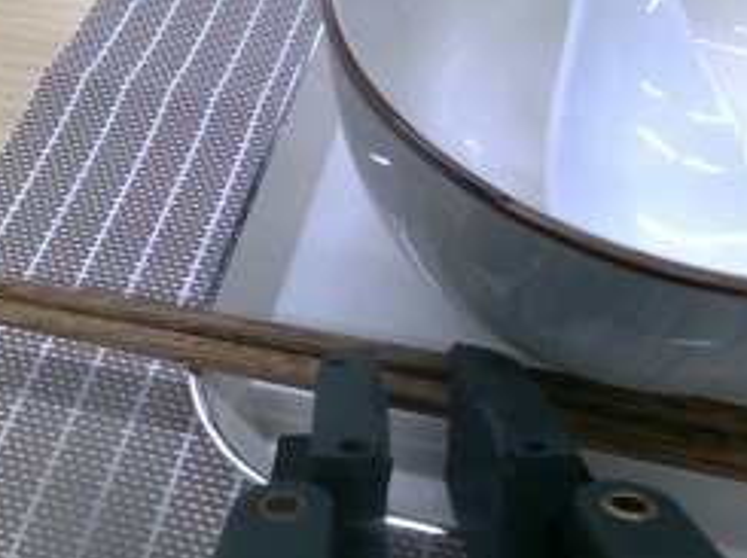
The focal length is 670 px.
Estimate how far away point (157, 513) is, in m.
0.128
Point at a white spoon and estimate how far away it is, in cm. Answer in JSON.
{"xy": [641, 132], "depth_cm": 12.3}
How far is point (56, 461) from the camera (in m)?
0.133
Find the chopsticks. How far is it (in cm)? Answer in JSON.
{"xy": [169, 330], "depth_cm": 13.0}
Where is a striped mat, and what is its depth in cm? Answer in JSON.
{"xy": [16, 452], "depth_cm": 13.5}
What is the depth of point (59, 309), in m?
0.133
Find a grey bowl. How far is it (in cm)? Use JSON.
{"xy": [562, 275], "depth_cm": 7.7}
